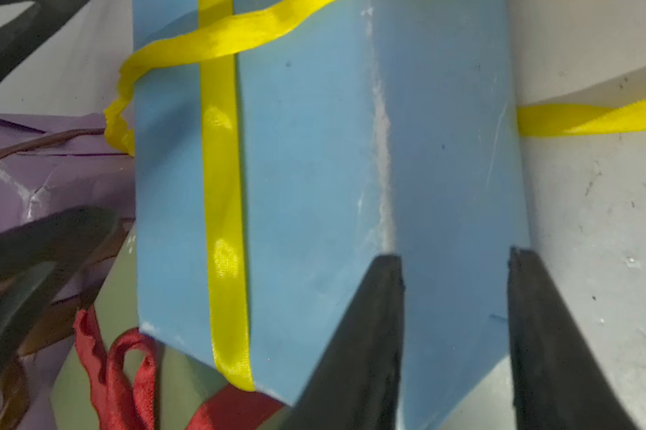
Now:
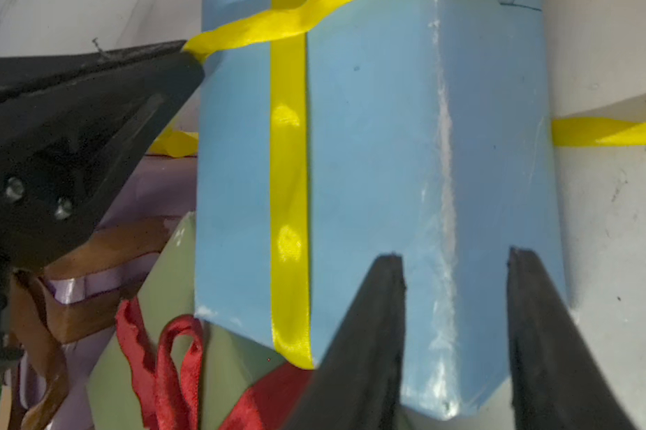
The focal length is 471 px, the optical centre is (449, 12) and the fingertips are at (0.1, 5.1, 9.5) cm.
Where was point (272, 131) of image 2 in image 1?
[205, 135]
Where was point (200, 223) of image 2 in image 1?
[140, 235]
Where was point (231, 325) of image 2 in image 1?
[175, 343]
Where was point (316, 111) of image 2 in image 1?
[248, 112]
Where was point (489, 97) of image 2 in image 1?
[436, 91]
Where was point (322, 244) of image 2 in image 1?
[259, 259]
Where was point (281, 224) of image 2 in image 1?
[217, 237]
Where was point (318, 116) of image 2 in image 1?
[250, 118]
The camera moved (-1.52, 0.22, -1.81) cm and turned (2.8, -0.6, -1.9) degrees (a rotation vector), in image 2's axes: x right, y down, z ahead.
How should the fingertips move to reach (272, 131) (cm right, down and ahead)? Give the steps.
Match in image 1: (205, 135)
Lens distortion: small
Corrected for the turn = (205, 135) rotated by (-2.8, 0.6, 1.9) degrees = (204, 151)
Disparity in x = 204 − 272 = -68 px
Pixels from centre = 204 − 449 = -245 px
Depth = (focal length × move right − pixels from centre × move ahead) ÷ disparity = (471 × (-1.52) − (-245) × (-1.81)) ÷ (-68) = (-715.92 − 443.45) ÷ (-68) = -1159.37 ÷ (-68) = 17.0 cm
Right of the camera ≈ -6.4 cm
Down from the camera ≈ 4.1 cm
Offset = (right, down, depth) − fingertips = (-6.4, 4.1, 17.0) − (0.1, 5.1, 9.5) = (-6.5, -1.0, 7.5) cm
If I closed now, would that point be between the fingertips? no
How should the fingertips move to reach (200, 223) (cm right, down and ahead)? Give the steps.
Match in image 1: (140, 235)
Lens distortion: small
Corrected for the turn = (140, 235) rotated by (-2.8, 0.6, 1.9) degrees = (132, 252)
Disparity in x = 132 − 200 = -68 px
Pixels from centre = 132 − 449 = -317 px
Depth = (focal length × move right − pixels from centre × move ahead) ÷ disparity = (471 × (-1.52) − (-317) × (-1.81)) ÷ (-68) = (-715.92 − 573.77) ÷ (-68) = -1289.69 ÷ (-68) = 19.0 cm
Right of the camera ≈ -10.1 cm
Down from the camera ≈ 8.0 cm
Offset = (right, down, depth) − fingertips = (-10.1, 8.0, 19.0) − (0.1, 5.1, 9.5) = (-10.2, 2.9, 9.5) cm
If I closed now, would that point be between the fingertips? no
